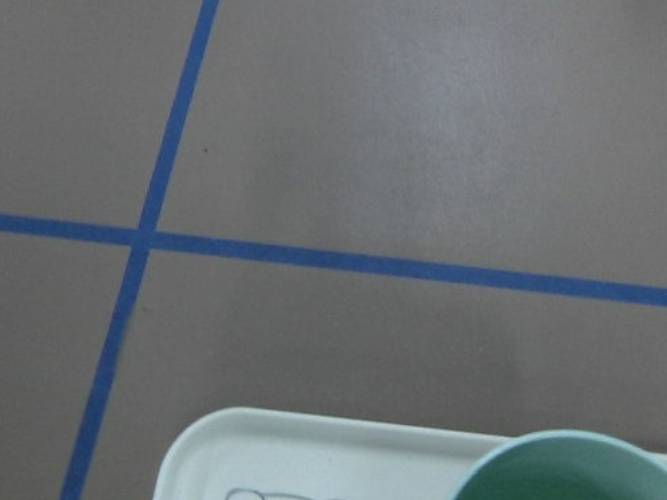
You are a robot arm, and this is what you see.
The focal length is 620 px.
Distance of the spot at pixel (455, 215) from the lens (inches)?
About 13.1 in.
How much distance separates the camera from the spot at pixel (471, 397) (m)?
Estimated at 0.299 m.
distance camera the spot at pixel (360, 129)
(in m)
Close to 0.353 m.
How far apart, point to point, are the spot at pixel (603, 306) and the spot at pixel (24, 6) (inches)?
The distance is about 15.3 in.
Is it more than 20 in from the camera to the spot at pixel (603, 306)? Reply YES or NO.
NO
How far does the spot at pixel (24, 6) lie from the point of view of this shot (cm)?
Close to 39.4 cm.
